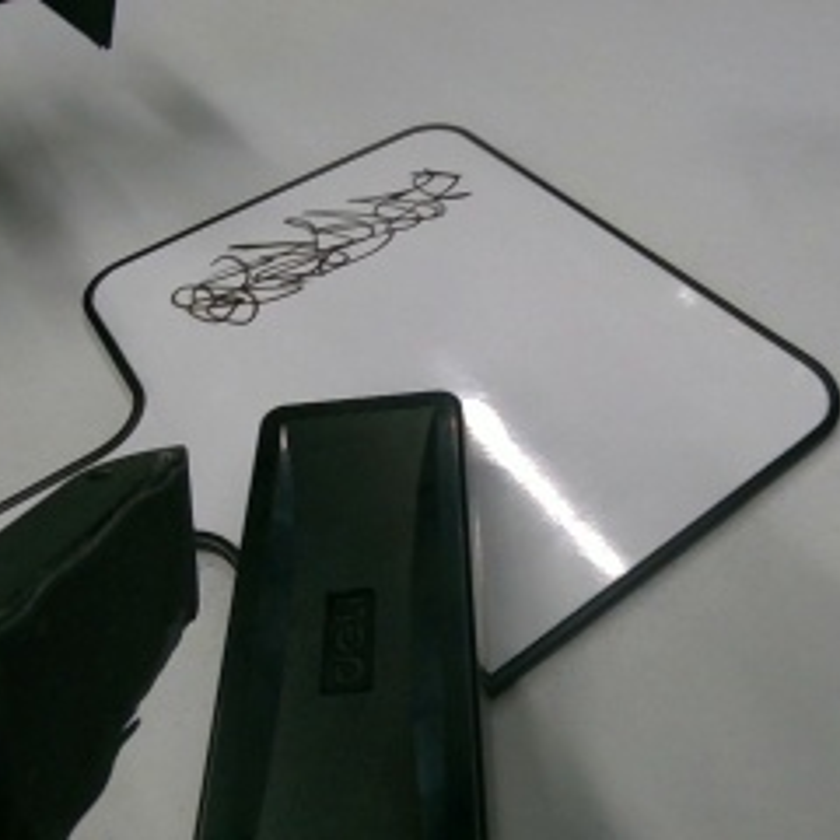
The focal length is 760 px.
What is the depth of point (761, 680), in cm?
16.3
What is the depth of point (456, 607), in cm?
14.7
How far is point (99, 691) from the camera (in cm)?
6.9
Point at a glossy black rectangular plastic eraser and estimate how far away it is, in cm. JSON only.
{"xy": [344, 743], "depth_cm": 13.2}
